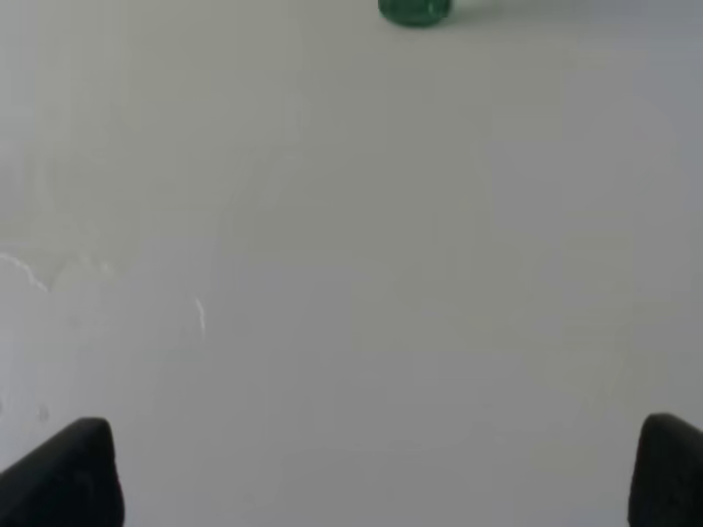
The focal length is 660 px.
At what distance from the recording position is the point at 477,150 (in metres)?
0.436

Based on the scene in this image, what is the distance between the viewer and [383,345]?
1.262 ft

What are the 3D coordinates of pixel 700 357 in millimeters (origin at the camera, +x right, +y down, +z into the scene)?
(194, 49, 370)

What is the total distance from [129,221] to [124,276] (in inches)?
1.54

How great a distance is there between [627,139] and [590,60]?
0.068 metres

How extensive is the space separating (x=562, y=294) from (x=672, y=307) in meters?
0.061

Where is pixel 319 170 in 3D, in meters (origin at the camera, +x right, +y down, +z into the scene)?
(-0.020, -0.065, 0.438)

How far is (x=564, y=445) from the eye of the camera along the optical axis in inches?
13.98

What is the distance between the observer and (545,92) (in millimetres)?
452

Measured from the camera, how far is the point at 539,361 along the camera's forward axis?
0.375 meters

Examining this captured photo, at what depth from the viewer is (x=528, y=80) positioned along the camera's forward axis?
1.498ft

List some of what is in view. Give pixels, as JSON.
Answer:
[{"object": "bottle", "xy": [414, 10]}]

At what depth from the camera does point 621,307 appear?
385mm

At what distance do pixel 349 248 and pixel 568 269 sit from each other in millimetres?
132

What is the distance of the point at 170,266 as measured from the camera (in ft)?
1.361
